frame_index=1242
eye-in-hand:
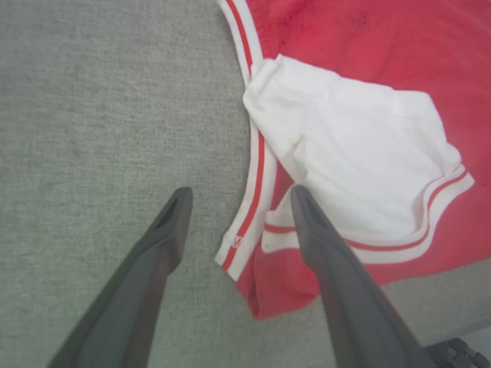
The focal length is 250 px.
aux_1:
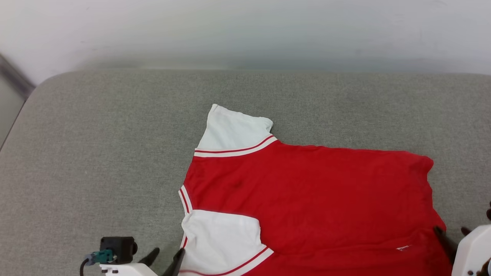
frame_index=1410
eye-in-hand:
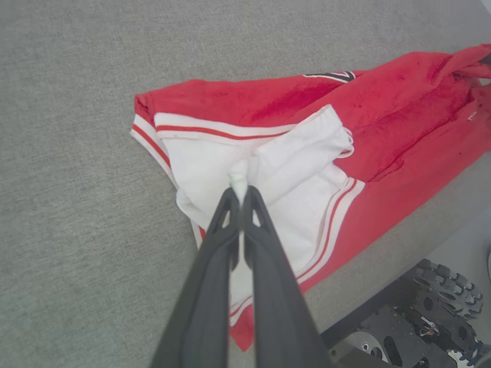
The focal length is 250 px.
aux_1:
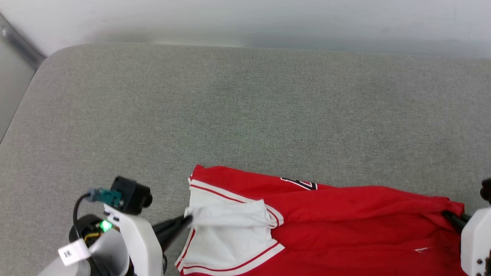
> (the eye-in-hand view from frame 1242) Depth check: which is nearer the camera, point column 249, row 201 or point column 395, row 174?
Going with point column 249, row 201.
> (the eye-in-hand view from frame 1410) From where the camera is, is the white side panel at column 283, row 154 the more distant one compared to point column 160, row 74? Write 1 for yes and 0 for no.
0
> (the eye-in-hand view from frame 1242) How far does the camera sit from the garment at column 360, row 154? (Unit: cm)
14.7 cm from the camera.
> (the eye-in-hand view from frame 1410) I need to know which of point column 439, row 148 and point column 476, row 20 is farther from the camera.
point column 476, row 20
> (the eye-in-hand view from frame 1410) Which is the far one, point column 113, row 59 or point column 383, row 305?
That would be point column 383, row 305.
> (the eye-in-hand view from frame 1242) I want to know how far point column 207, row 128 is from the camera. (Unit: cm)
Estimated at 13.3 cm.
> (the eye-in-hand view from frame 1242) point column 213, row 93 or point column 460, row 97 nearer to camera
point column 213, row 93
